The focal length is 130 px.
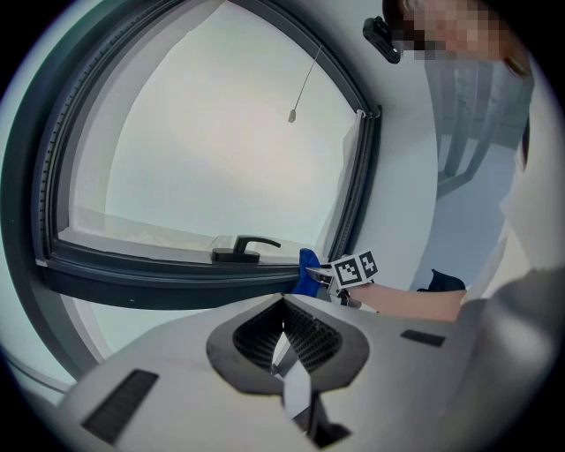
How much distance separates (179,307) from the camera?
203 millimetres

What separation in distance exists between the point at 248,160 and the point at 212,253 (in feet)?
0.73

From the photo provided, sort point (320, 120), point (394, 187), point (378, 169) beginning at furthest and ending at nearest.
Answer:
point (378, 169) > point (394, 187) > point (320, 120)

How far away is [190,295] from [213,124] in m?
0.34

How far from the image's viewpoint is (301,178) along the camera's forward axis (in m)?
0.39

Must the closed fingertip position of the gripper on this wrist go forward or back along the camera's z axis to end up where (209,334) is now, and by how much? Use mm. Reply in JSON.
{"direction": "back", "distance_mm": 57}

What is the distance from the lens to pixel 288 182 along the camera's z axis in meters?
0.36

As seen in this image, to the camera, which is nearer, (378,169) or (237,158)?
(237,158)

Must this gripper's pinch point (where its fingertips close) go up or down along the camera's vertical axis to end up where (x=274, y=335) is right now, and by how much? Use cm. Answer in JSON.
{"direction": "down", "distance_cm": 3.1}

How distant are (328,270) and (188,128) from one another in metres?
0.45

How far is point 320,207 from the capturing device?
47.0cm

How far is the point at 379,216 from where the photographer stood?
1.502ft

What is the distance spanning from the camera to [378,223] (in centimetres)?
45.6

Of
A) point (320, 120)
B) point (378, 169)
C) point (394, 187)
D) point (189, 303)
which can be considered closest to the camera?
point (189, 303)

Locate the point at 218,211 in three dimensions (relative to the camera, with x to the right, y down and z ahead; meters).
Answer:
(-0.136, -0.036, 0.276)

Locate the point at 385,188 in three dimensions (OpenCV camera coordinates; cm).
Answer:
(42.3, -16.0, 44.8)

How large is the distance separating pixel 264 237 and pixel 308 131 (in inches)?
13.64

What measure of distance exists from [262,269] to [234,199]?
18.1 centimetres

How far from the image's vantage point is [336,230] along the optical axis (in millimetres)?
521

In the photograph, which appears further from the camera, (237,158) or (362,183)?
(362,183)

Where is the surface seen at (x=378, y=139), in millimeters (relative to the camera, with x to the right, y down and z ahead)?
(455, -416, 472)

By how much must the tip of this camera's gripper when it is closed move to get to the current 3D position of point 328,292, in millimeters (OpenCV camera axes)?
(110, 106, 190)

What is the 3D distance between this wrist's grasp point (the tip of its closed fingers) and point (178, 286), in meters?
0.21

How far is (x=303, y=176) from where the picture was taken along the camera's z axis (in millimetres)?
386

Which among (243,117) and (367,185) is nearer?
(243,117)

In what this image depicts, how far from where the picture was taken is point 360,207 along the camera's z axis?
50.8cm

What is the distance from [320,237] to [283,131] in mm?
397
